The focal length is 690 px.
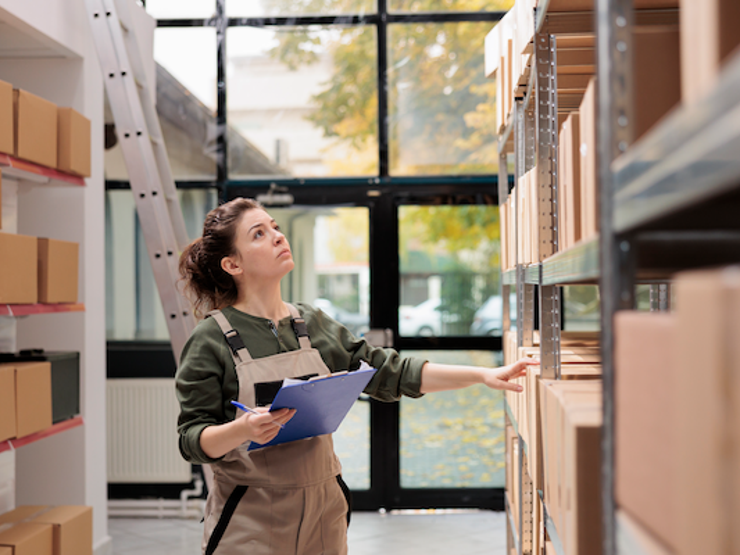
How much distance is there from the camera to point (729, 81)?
52cm

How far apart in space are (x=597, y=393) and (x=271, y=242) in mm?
1070

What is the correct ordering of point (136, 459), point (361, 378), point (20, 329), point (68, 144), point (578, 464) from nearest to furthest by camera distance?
point (578, 464), point (361, 378), point (68, 144), point (20, 329), point (136, 459)

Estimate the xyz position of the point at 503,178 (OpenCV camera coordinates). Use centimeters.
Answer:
(61, -45, 316)

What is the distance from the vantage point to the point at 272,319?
200cm

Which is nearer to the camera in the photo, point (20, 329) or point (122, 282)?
point (20, 329)

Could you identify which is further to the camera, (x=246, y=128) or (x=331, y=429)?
(x=246, y=128)

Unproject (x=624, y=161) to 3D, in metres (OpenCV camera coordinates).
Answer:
(0.29, -0.13, 0.80)

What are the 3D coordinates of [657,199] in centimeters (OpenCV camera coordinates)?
(28, -8, 68)

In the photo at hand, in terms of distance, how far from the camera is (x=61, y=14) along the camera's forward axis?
3.25 metres

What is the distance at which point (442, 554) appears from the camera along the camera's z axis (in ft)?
12.5

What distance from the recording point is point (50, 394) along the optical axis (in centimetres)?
285

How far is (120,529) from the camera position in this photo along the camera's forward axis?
167 inches

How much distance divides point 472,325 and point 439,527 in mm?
1291

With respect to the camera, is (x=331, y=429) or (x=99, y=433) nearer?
(x=331, y=429)

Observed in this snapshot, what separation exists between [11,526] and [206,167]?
2.60 m

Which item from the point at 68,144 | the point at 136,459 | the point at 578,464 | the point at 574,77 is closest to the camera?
the point at 578,464

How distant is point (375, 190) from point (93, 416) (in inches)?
87.2

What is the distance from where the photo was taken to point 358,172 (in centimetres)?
462

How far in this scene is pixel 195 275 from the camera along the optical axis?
210 cm

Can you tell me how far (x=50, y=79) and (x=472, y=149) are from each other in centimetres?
255

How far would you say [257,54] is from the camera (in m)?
4.62

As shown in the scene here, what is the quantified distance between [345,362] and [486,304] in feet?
8.61
